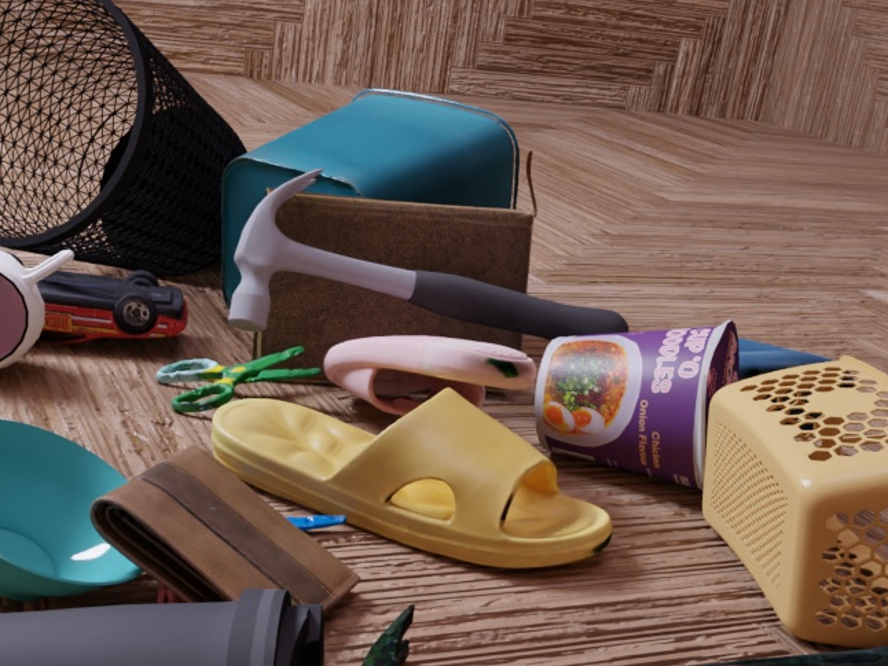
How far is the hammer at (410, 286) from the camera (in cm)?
95.0
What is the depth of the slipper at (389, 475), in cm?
77.3
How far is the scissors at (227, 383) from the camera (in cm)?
93.9
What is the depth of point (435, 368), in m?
0.85
